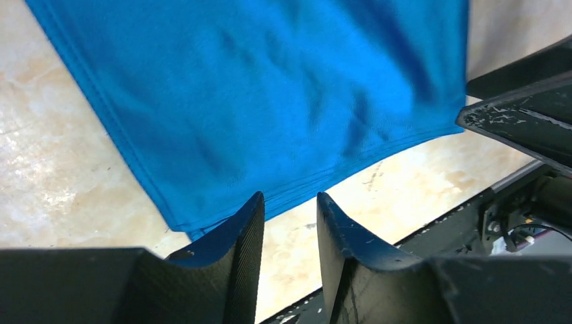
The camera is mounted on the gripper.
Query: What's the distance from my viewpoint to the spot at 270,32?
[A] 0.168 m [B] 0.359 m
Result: A
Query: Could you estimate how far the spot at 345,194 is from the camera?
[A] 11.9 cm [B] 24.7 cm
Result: B
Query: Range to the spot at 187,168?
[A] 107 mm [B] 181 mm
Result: B
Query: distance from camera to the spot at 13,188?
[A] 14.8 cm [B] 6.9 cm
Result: A
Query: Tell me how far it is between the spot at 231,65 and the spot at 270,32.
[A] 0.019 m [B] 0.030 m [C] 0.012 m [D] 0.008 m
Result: B
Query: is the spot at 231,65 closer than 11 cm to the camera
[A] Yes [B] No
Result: B
